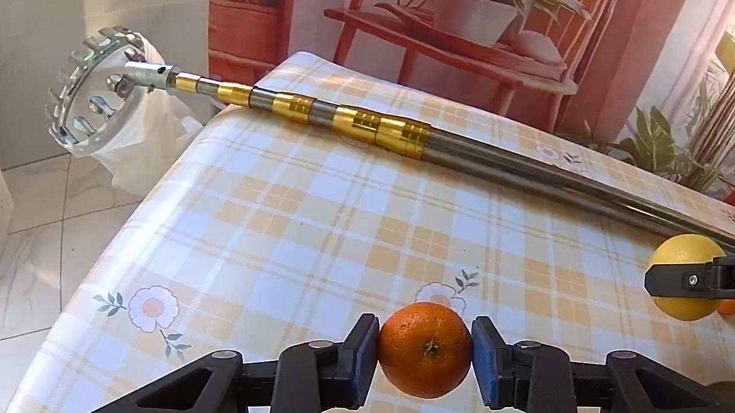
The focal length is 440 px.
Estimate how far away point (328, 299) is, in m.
0.246
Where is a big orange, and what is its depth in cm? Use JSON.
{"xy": [425, 347], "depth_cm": 13.1}
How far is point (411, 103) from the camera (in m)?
0.441
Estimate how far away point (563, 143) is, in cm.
46.7
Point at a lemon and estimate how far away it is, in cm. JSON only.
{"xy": [683, 249], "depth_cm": 23.0}
